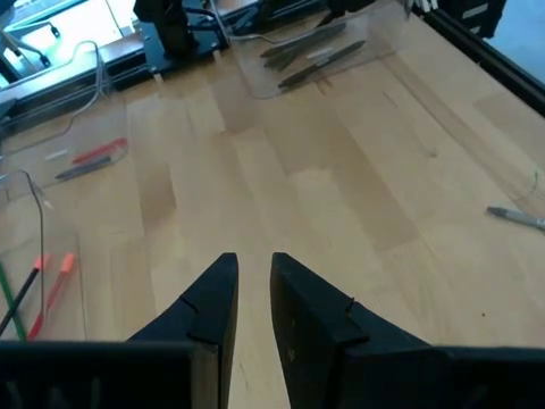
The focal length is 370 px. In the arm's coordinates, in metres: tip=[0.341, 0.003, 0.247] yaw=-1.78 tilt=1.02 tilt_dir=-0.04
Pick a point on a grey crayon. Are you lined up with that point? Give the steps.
Grey crayon: pixel (542, 223)
Going straight down, the gripper lands: below the picture
Gap right in the picture ≈ 0.229 m
Gap up in the picture ≈ 0.143 m
Picture right, in the arm's axes = (cos(yaw), sin(yaw)) = (cos(-1.78), sin(-1.78)) = (-0.208, -0.978)
Picture up, in the arm's axes = (-sin(yaw), cos(yaw)) = (0.978, -0.208)
Move = gap right · picture right + gap up · picture up = 0.229 · (-0.208, -0.978) + 0.143 · (0.978, -0.208) = (0.092, -0.254) m
Goal = tip + move = (0.341, 0.003) + (0.092, -0.254) = (0.433, -0.251) m
Length of the move = √(0.092² + (-0.254)²) = 0.270 m
Lined up (within 0.02 m)? 0.270 ≥ 0.02, so no
